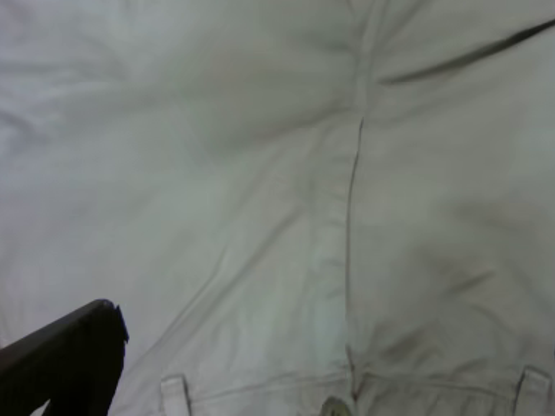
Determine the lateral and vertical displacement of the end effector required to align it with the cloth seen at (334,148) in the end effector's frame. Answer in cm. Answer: Move the gripper 0.5 centimetres left and 4.6 centimetres down.
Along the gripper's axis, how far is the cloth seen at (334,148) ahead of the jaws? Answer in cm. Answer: 19.4 centimetres or so.
